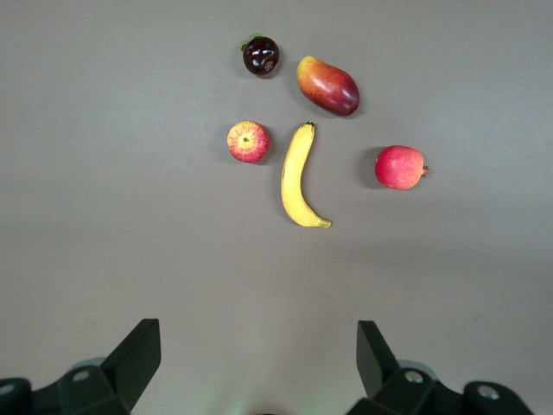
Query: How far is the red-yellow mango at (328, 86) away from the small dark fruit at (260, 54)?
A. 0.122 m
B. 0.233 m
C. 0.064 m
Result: A.
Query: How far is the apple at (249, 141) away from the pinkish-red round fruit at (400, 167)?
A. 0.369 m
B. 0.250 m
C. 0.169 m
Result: B.
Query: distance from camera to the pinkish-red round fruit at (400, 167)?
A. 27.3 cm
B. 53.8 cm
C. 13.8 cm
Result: B.
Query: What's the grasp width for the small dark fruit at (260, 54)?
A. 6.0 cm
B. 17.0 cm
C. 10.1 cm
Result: A.
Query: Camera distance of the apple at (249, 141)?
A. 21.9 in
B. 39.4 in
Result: A.
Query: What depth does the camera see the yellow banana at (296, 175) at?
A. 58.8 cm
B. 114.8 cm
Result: A.
